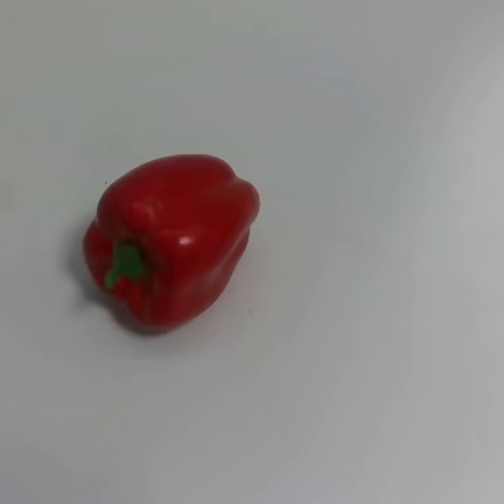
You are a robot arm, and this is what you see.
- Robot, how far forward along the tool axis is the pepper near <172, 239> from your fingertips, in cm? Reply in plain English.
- The axial distance from the jaws to the pepper near <172, 239> is 23.5 centimetres.
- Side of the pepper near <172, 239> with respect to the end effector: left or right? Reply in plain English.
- Relative to the end effector, the pepper near <172, 239> falls on the left.
